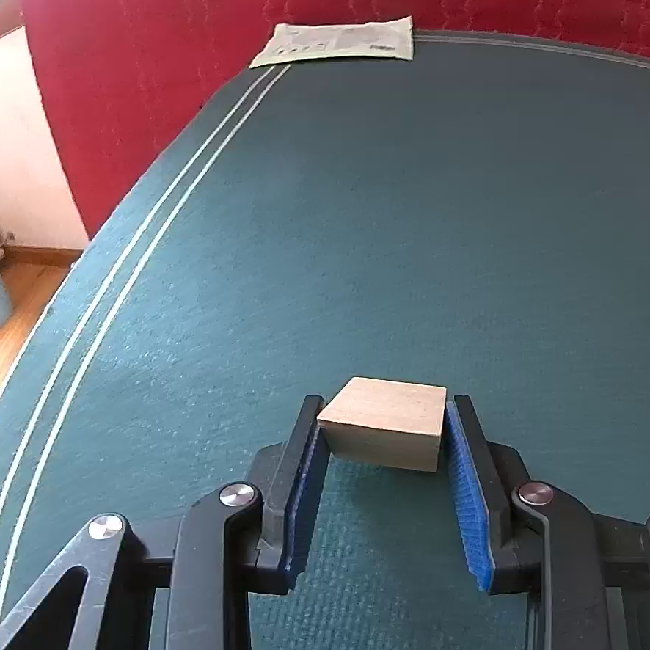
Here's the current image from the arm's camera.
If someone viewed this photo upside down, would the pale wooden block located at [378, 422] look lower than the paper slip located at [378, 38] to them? no
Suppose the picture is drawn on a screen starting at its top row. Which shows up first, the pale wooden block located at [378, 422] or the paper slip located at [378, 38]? the paper slip
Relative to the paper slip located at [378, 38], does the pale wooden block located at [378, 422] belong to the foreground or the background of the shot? the foreground
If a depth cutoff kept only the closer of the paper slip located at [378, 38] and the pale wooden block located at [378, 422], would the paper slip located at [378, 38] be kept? no
